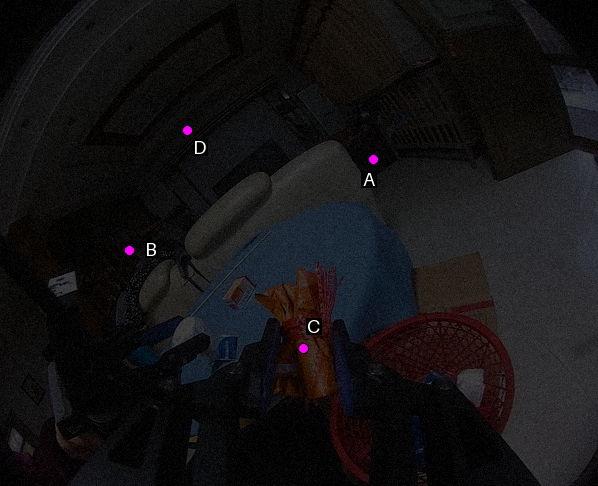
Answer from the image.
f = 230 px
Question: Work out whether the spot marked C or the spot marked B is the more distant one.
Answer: the spot marked B

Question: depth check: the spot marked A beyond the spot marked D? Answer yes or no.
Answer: no

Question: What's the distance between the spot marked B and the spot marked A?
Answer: 13.5 ft

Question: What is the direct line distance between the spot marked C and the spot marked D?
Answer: 17.9 ft

